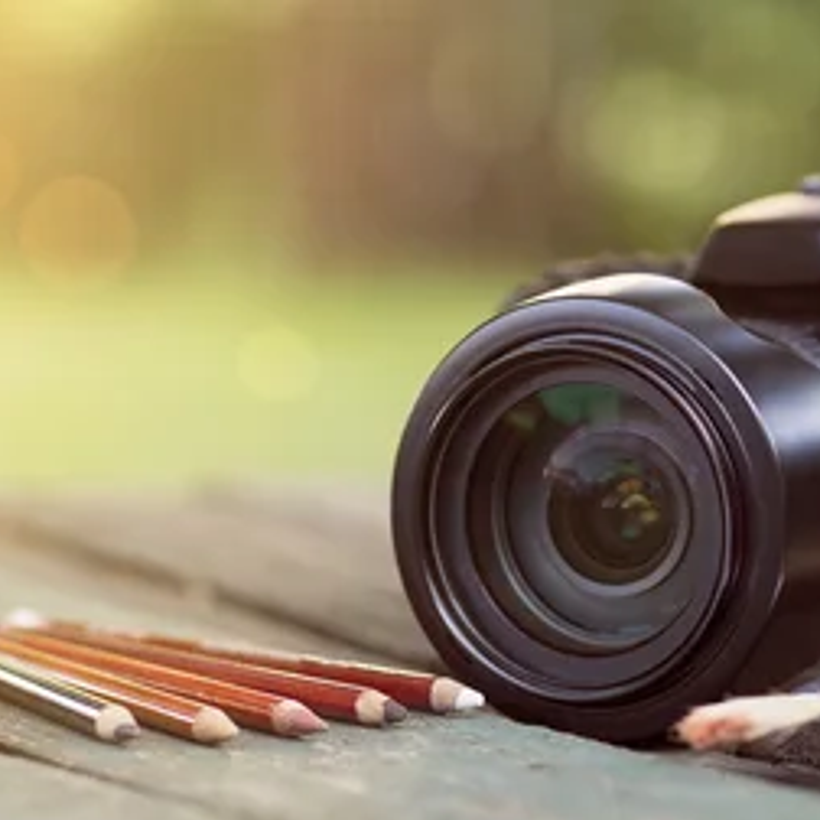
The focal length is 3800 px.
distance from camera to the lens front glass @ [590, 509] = 78 centimeters
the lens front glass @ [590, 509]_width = 6 centimeters
